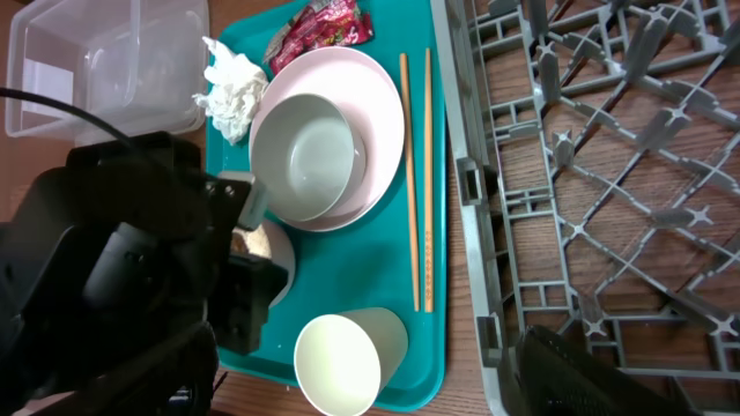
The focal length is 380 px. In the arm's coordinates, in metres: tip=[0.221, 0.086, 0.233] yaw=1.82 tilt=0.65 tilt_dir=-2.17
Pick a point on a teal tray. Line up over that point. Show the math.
Teal tray: at (348, 281)
Spot straight below the gripper: (476, 276)
Offset right in the picture ≈ -0.144 m
Offset up in the picture ≈ -0.027 m
Picture right, in the arm's axes = (cos(yaw), sin(yaw)) = (cos(1.82), sin(1.82)) = (-0.247, 0.969)
Picture up, in the arm's axes = (-sin(yaw), cos(yaw)) = (-0.969, -0.247)
Move = offset right × picture right + offset up × picture up = -0.144 × (-0.247, 0.969) + (-0.027) × (-0.969, -0.247) = (0.062, -0.133) m
Target = tip + move = (0.221, 0.086) + (0.062, -0.133) = (0.283, -0.047) m
Distance to move = √(0.062² + (-0.133)²) = 0.147 m
Already lined up (within 0.02 m)? 0.147 ≥ 0.02, so no
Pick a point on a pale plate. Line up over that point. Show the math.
Pale plate: at (335, 73)
Spot straight below the gripper: (476, 276)
Offset right in the picture ≈ -0.155 m
Offset up in the picture ≈ 0.183 m
Picture right, in the arm's axes = (cos(yaw), sin(yaw)) = (cos(1.82), sin(1.82)) = (-0.247, 0.969)
Picture up, in the arm's axes = (-sin(yaw), cos(yaw)) = (-0.969, -0.247)
Move = offset right × picture right + offset up × picture up = -0.155 × (-0.247, 0.969) + 0.183 × (-0.969, -0.247) = (-0.139, -0.195) m
Target = tip + move = (0.221, 0.086) + (-0.139, -0.195) = (0.082, -0.109) m
Distance to move = √((-0.139)² + (-0.195)²) = 0.239 m
Already lined up (within 0.02 m)? 0.239 ≥ 0.02, so no
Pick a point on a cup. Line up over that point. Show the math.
Cup: at (353, 342)
Spot straight below the gripper: (476, 276)
Offset right in the picture ≈ -0.098 m
Offset up in the picture ≈ -0.061 m
Picture right, in the arm's axes = (cos(yaw), sin(yaw)) = (cos(1.82), sin(1.82)) = (-0.247, 0.969)
Picture up, in the arm's axes = (-sin(yaw), cos(yaw)) = (-0.969, -0.247)
Move = offset right × picture right + offset up × picture up = -0.098 × (-0.247, 0.969) + (-0.061) × (-0.969, -0.247) = (0.083, -0.080) m
Target = tip + move = (0.221, 0.086) + (0.083, -0.080) = (0.304, 0.006) m
Distance to move = √(0.083² + (-0.080)²) = 0.115 m
Already lined up (within 0.02 m)? 0.115 ≥ 0.02, so no
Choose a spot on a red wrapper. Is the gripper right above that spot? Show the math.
Red wrapper: at (330, 23)
Spot straight below the gripper: (476, 276)
Offset right in the picture ≈ -0.154 m
Offset up in the picture ≈ 0.228 m
Picture right, in the arm's axes = (cos(yaw), sin(yaw)) = (cos(1.82), sin(1.82)) = (-0.247, 0.969)
Picture up, in the arm's axes = (-sin(yaw), cos(yaw)) = (-0.969, -0.247)
Move = offset right × picture right + offset up × picture up = -0.154 × (-0.247, 0.969) + 0.228 × (-0.969, -0.247) = (-0.183, -0.206) m
Target = tip + move = (0.221, 0.086) + (-0.183, -0.206) = (0.038, -0.120) m
Distance to move = √((-0.183)² + (-0.206)²) = 0.276 m
Lined up (within 0.02 m)? 0.276 ≥ 0.02, so no
